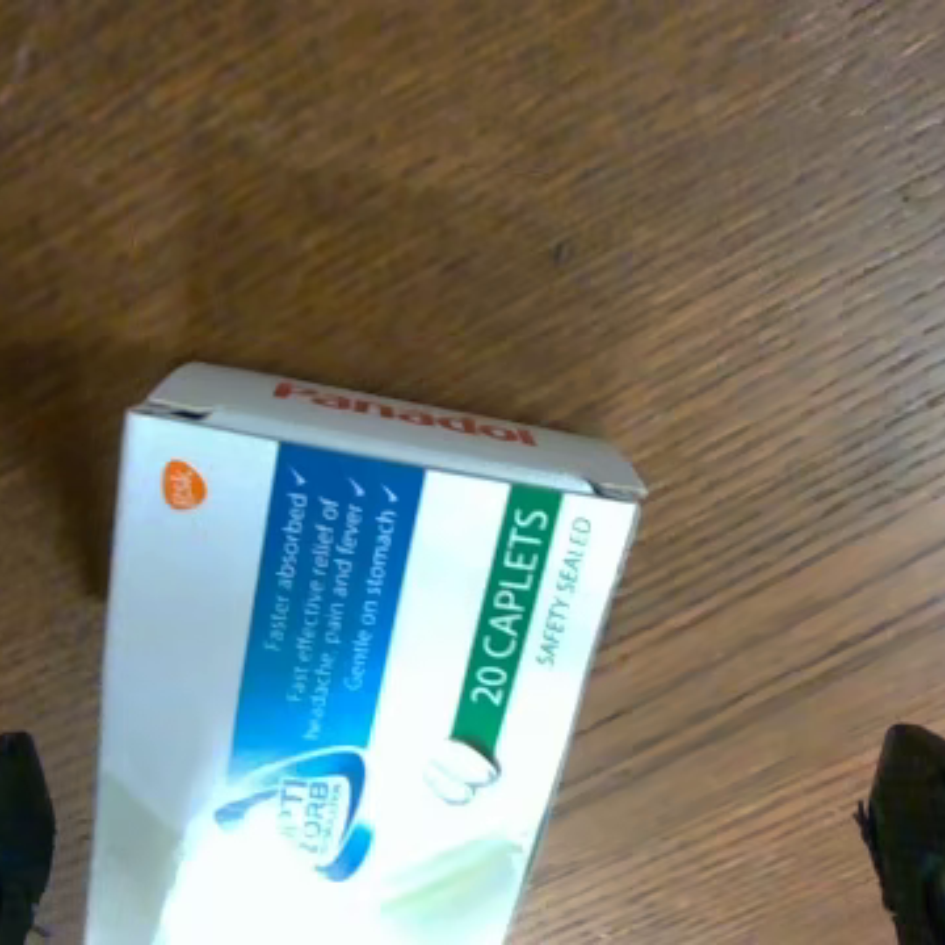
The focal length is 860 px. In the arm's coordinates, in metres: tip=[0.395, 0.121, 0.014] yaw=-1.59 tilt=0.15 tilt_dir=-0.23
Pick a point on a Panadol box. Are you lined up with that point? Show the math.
Panadol box: at (374, 539)
Going straight down, the gripper lands at: (458, 775)
Gap right in the picture ≈ -0.010 m
Gap up in the picture ≈ 0.029 m
Picture right, in the arm's axes = (cos(yaw), sin(yaw)) = (cos(-1.59), sin(-1.59)) = (-0.019, -1.000)
Picture up, in the arm's axes = (-sin(yaw), cos(yaw)) = (1.000, -0.019)
Move = gap right × picture right + gap up × picture up = -0.010 × (-0.019, -1.000) + 0.029 × (1.000, -0.019) = (0.029, 0.009) m
New position = tip + move = (0.395, 0.121) + (0.029, 0.009) = (0.424, 0.130) m
Distance to move = √(0.029² + 0.009²) = 0.030 m
Lined up (within 0.02 m)? 0.030 ≥ 0.02, so no
